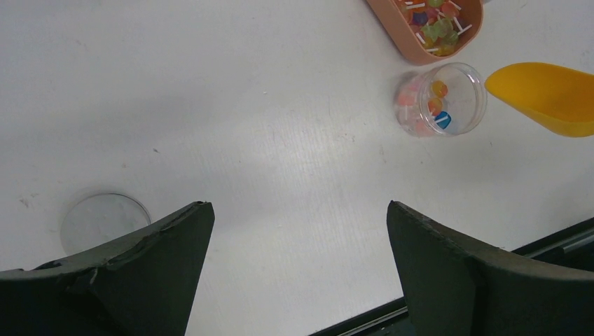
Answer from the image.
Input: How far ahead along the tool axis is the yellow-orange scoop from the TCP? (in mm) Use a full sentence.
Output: Ignoring sideways offset, the yellow-orange scoop is ahead of the fingertips along the tool axis by 172 mm.
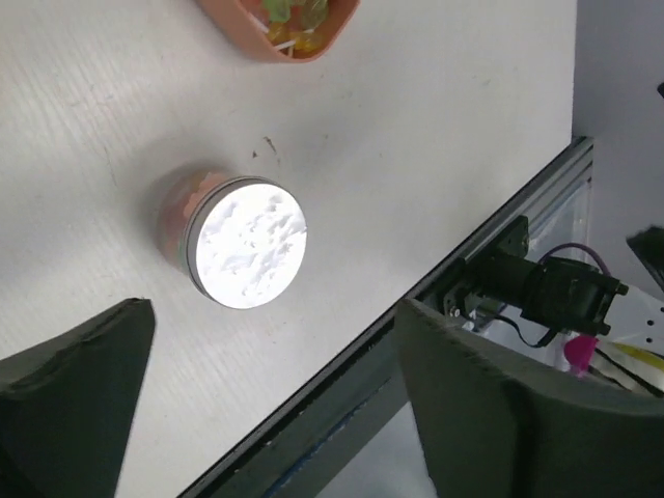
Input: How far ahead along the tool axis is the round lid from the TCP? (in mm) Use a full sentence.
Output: Ignoring sideways offset, the round lid is ahead of the fingertips along the tool axis by 102 mm.
